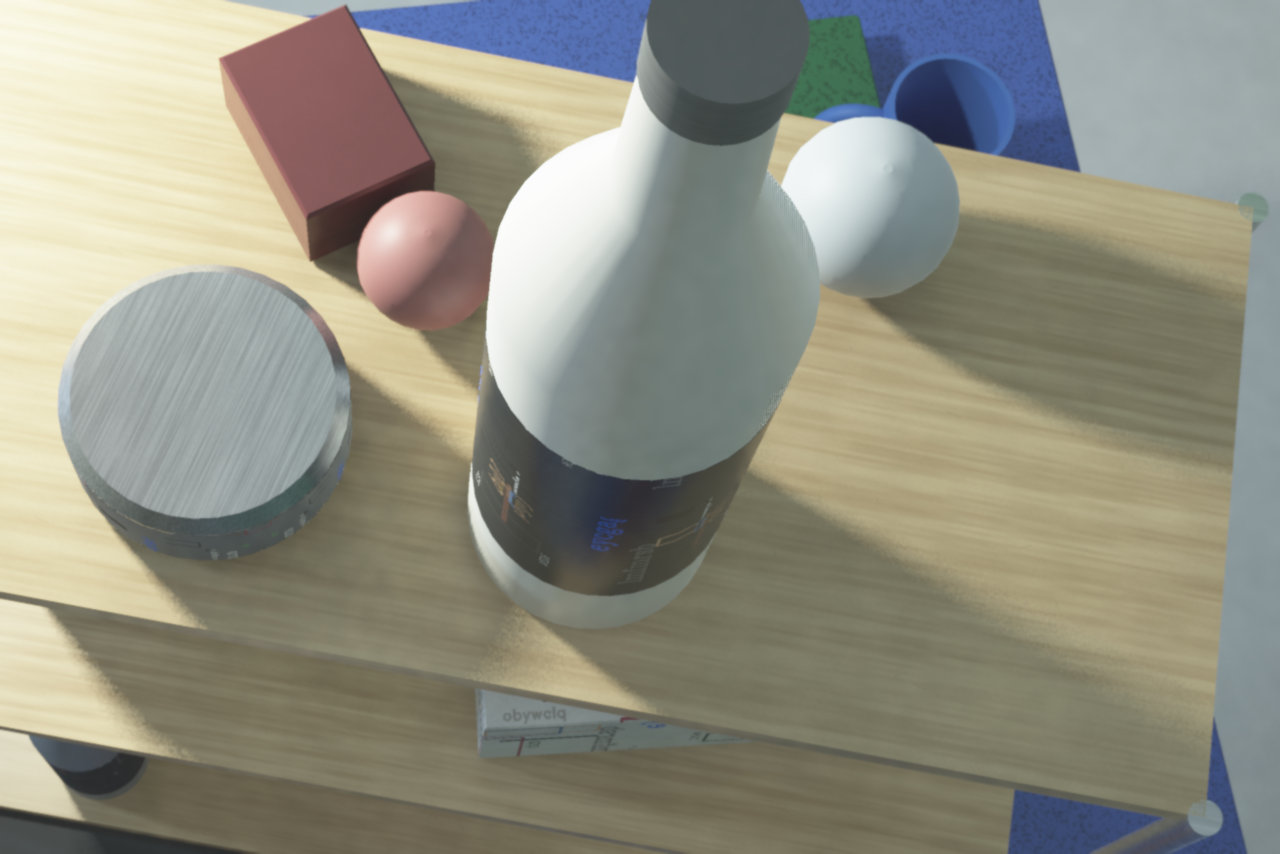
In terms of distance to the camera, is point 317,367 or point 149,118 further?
point 149,118

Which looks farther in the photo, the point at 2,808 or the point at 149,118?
the point at 2,808

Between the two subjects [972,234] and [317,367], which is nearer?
[317,367]

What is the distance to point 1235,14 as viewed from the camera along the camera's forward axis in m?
2.317

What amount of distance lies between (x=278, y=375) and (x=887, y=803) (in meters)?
0.372

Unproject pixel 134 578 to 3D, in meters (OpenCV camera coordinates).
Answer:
(-0.152, 0.045, 0.661)

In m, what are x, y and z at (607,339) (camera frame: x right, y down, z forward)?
(-0.007, -0.019, 0.478)

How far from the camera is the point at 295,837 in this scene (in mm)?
1115

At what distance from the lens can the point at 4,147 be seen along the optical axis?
0.702m

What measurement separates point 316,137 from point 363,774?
12.30 inches

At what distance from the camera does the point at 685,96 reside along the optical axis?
397mm

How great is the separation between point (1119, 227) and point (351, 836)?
562 mm

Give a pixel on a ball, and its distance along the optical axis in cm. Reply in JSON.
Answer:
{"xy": [874, 205], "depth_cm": 66.7}

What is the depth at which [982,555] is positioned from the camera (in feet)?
2.269

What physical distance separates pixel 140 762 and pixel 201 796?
0.039m

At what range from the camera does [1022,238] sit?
0.729 metres

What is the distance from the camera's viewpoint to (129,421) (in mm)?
641

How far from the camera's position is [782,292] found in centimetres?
48.5
